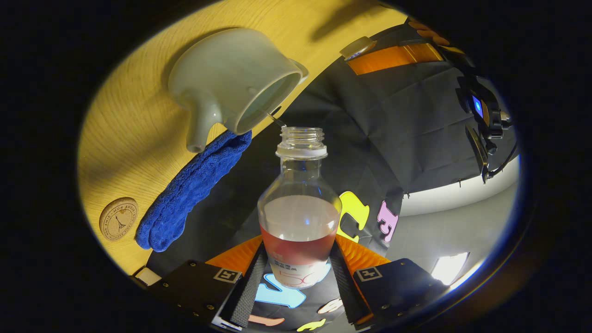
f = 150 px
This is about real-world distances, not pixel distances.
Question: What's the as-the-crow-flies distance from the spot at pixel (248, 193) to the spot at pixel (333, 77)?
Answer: roughly 25.9 in

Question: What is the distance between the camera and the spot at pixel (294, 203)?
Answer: 3.3 in, roughly.

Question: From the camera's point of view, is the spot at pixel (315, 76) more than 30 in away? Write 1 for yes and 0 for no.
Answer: 0

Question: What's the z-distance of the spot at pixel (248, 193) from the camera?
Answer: I'd say 19.1 in.

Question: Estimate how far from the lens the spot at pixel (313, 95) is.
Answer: 21.3 in.

